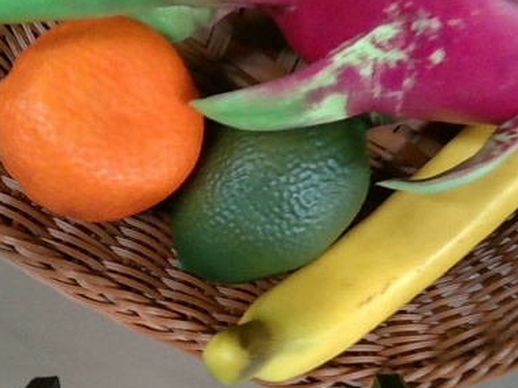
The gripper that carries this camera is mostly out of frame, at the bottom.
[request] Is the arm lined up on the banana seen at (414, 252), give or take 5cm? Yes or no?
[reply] No.
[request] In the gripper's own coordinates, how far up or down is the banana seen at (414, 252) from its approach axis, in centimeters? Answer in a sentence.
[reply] Move 3.3cm up.
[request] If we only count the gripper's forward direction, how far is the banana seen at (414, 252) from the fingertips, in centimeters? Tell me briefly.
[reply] Around 3.7cm forward.
